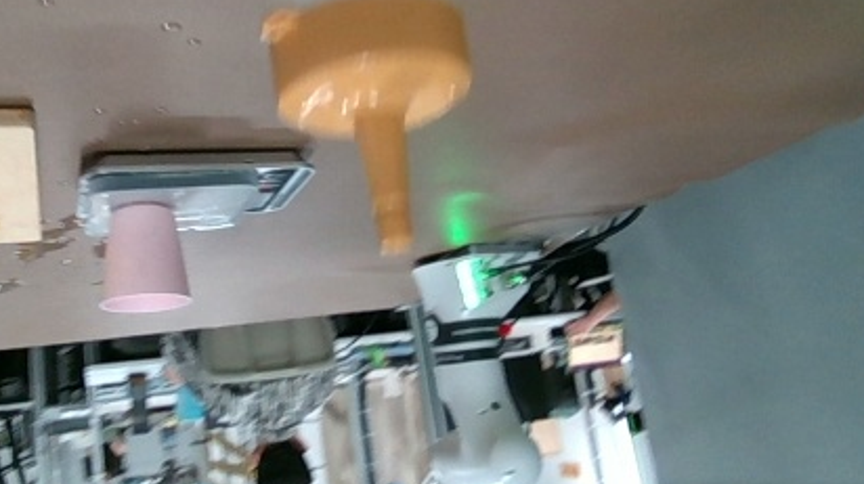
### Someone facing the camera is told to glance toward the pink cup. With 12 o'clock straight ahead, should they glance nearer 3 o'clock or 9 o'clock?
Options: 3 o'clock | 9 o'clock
3 o'clock

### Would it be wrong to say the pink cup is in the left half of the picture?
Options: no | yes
no

